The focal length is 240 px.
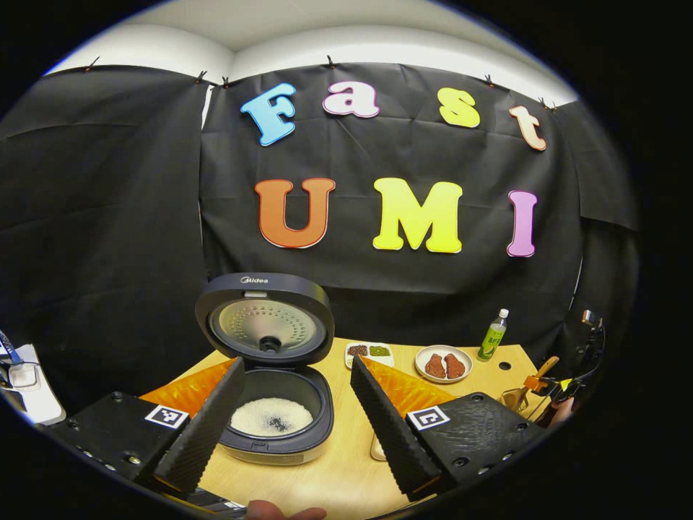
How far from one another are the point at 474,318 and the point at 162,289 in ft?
4.111

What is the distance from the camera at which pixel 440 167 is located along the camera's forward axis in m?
0.729

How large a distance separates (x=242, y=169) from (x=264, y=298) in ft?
2.513

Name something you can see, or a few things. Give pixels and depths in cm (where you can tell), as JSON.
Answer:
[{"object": "holder", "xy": [516, 399]}, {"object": "rice cooker", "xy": [278, 412], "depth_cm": 34.0}, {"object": "spoon", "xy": [544, 367]}]

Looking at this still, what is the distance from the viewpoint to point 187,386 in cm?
7.9

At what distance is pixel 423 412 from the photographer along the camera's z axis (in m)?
0.070

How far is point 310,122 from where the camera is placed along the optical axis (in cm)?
73.8

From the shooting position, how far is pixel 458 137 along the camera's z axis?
680 millimetres

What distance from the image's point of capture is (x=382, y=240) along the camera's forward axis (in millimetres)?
808

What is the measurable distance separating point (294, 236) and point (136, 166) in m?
0.688

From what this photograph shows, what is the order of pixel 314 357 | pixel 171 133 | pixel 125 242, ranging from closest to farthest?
pixel 314 357 → pixel 125 242 → pixel 171 133

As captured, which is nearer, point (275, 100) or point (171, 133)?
point (171, 133)

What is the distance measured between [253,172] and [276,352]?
0.761 m

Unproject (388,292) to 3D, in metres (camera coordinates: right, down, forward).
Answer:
(0.154, 0.134, 0.827)

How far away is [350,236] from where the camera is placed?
81.4 cm

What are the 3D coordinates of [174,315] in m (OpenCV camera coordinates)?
(-0.676, 0.255, 0.707)

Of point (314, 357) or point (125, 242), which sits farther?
point (125, 242)

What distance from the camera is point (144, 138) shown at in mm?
478
